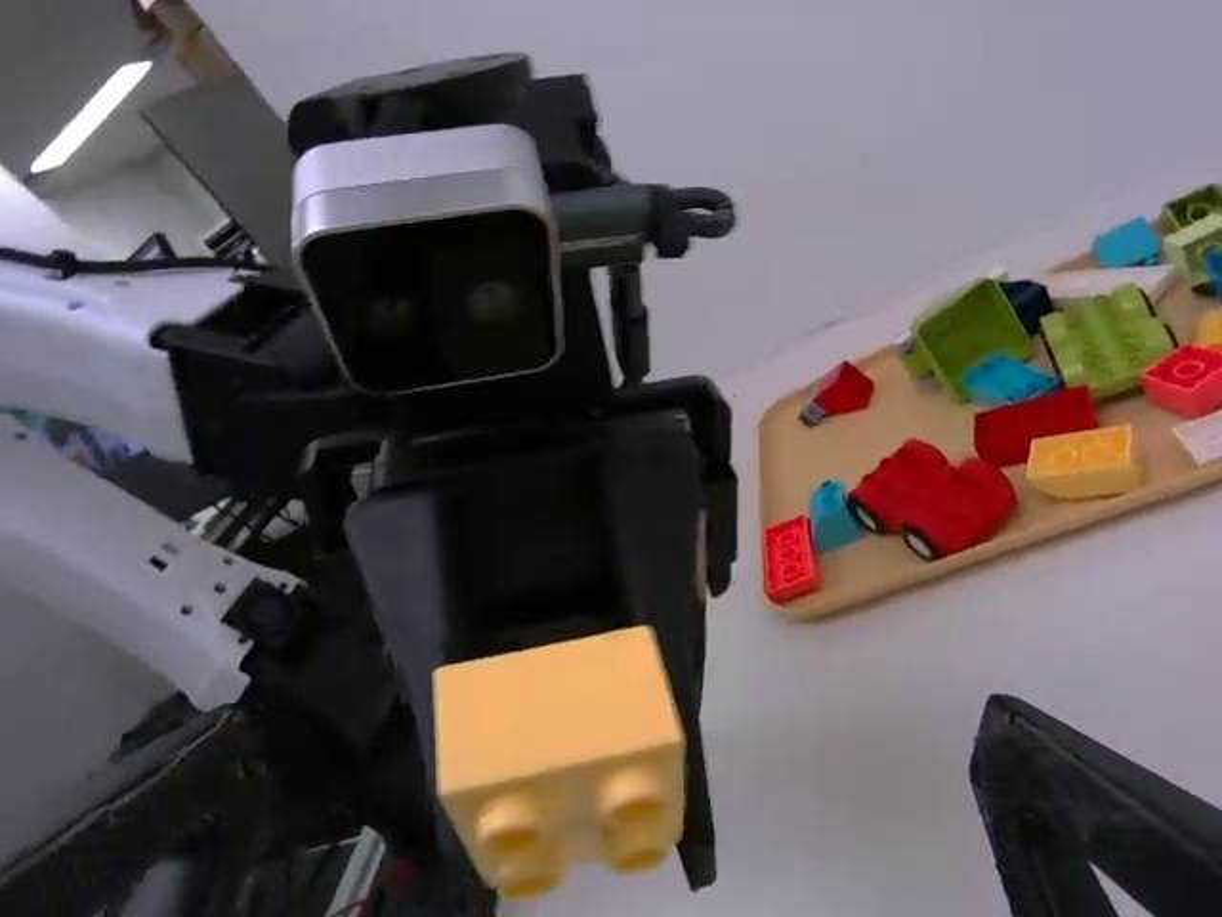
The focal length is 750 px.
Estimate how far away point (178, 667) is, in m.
0.356
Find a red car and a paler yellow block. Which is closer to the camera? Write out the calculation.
Red car: at (948, 507), depth ≈ 42.2 cm
Paler yellow block: at (562, 734), depth ≈ 9.8 cm
Comparison: 9.8 < 42.2
Closer to the camera: paler yellow block
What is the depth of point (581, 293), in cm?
15.5
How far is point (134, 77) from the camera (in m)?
3.022
